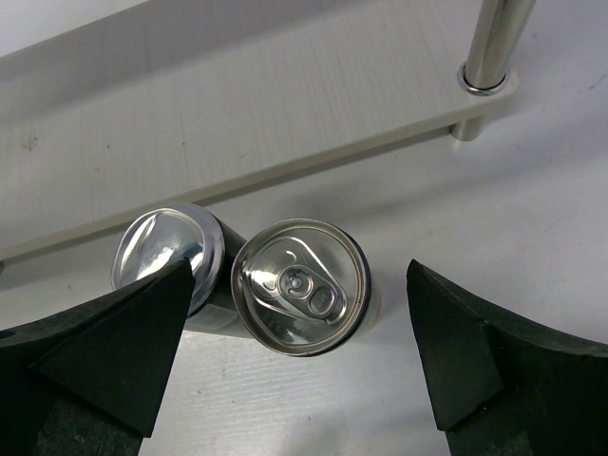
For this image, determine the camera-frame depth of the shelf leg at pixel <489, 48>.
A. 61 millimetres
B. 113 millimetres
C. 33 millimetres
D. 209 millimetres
D
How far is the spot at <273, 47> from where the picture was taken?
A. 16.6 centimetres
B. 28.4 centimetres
B
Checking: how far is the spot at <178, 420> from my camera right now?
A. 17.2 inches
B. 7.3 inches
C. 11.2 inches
C
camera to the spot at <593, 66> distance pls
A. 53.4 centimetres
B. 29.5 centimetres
B
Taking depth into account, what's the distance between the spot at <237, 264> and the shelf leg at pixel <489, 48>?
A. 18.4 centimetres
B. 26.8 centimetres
A
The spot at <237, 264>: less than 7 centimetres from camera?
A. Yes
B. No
B
